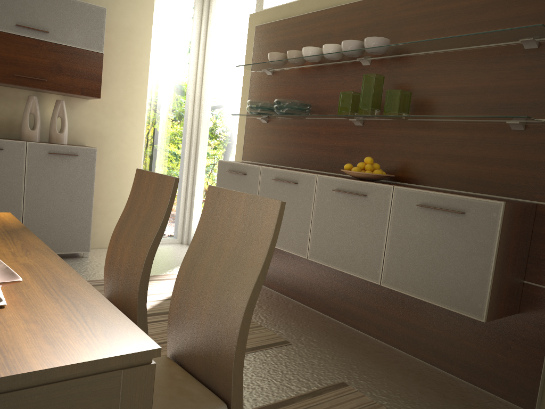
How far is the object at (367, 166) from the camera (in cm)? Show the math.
Opposite edges: (343, 168), (385, 173)
Actual size ~ 26.6 cm
Size in pixels = sqrt((385 - 343)**2 + (173 - 168)**2) = 42 px
Focal length ~ 470 px
Depth = focal length * actual size / size in pixels = 470 * 26.6 / 42 = 297.7 cm
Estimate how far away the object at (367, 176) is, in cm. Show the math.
Opposite edges: (341, 171), (394, 176)
Actual size ~ 33.9 cm
Size in pixels = sqrt((394 - 341)**2 + (176 - 171)**2) = 53 px
Depth = focal length * actual size / size in pixels = 470 * 33.9 / 53 = 300.6 cm
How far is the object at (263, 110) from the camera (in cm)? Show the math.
Opposite edges: (246, 110), (274, 110)
Actual size ~ 22.3 cm
Size in pixels = 274 - 246 = 28 px
Depth = focal length * actual size / size in pixels = 470 * 22.3 / 28 = 374.3 cm
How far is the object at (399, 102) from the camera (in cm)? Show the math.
Opposite edges: (384, 102), (410, 102)
Actual size ~ 15.4 cm
Size in pixels = 410 - 384 = 26 px
Depth = focal length * actual size / size in pixels = 470 * 15.4 / 26 = 278.4 cm
